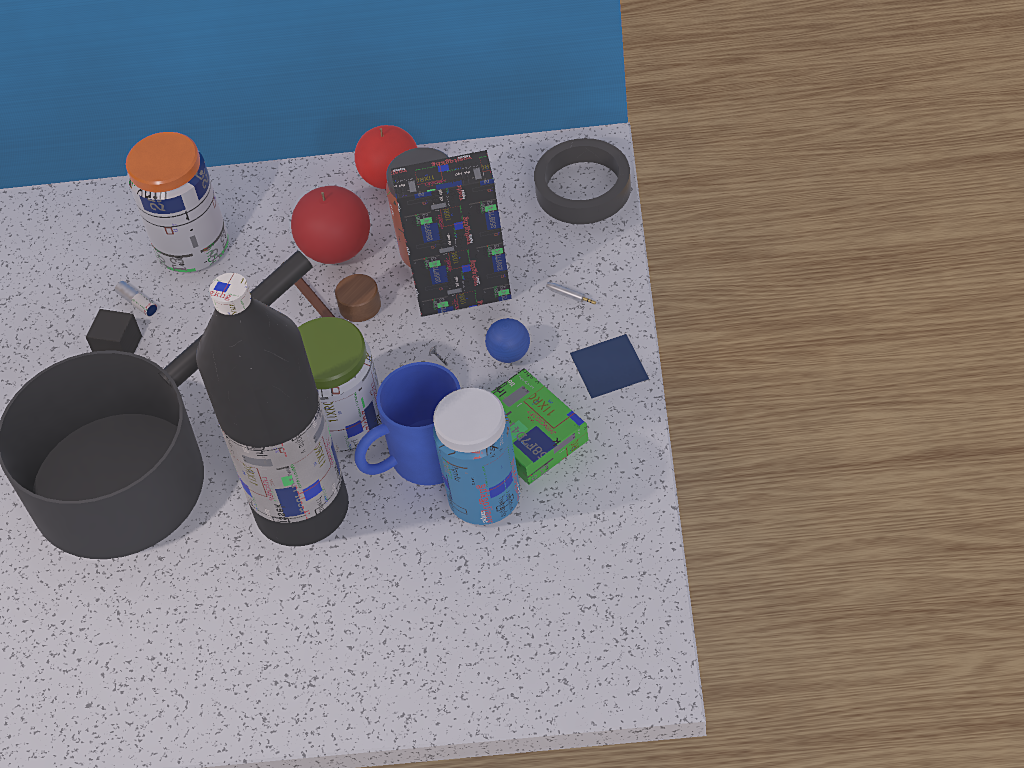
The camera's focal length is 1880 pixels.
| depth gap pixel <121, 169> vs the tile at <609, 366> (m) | 0.62 |
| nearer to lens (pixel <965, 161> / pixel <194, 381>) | pixel <194, 381> |
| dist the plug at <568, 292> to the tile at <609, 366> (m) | 0.10 |
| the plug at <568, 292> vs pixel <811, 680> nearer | plug at <568, 292> |
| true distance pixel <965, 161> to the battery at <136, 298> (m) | 1.57 |
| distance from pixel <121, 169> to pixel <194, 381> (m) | 0.67 |
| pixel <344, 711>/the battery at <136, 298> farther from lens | battery at <136, 298> |
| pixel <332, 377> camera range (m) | 1.67 |
